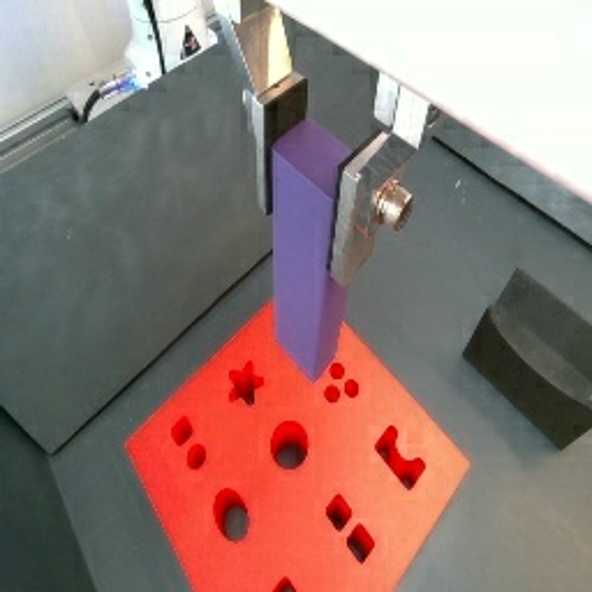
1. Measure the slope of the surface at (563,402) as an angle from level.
86°
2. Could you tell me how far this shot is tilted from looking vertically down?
36°
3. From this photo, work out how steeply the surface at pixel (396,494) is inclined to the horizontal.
0°
